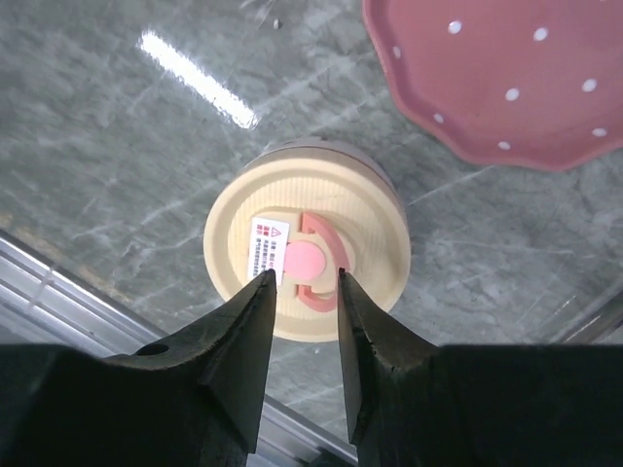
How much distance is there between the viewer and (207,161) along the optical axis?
26.4cm

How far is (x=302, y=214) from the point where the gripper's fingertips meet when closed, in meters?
0.061

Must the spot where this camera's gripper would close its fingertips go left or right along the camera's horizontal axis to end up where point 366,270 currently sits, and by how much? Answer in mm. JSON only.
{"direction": "right", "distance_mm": 32}

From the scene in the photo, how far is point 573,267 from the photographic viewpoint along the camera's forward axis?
0.270m

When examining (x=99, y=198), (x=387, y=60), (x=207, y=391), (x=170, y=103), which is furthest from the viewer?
(x=99, y=198)

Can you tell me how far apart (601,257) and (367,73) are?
0.673 ft

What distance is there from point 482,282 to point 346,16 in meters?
0.203

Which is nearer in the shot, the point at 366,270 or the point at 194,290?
the point at 366,270

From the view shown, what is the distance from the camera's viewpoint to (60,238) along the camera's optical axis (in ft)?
0.997

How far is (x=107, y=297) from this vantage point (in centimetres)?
32.4

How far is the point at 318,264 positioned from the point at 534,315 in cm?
18.9

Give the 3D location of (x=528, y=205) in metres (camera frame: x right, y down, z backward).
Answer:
(0.140, -0.017, -0.254)

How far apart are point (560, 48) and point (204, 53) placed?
20.3 centimetres

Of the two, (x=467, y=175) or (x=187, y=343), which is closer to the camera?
(x=187, y=343)

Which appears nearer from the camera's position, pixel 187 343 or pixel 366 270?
pixel 187 343

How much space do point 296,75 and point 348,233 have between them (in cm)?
10.5

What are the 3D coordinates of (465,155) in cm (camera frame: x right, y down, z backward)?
(8.5, -4.4, -22.1)

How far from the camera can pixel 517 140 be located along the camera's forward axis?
0.741 feet

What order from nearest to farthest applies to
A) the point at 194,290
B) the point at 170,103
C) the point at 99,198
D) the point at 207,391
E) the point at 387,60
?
the point at 207,391 → the point at 387,60 → the point at 170,103 → the point at 99,198 → the point at 194,290

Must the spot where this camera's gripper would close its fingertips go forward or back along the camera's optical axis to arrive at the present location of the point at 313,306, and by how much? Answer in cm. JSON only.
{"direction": "forward", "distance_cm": 7.2}

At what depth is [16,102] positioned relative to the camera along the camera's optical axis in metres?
0.260

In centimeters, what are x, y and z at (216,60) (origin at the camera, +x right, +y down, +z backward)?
(-6.3, -10.5, -23.6)

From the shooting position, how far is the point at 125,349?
0.346 meters

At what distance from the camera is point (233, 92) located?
0.796 feet

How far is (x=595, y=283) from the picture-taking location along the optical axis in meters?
0.273

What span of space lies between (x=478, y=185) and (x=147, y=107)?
0.224 meters

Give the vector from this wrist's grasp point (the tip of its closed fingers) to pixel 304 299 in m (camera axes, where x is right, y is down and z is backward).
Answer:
(-0.003, 0.021, -0.074)
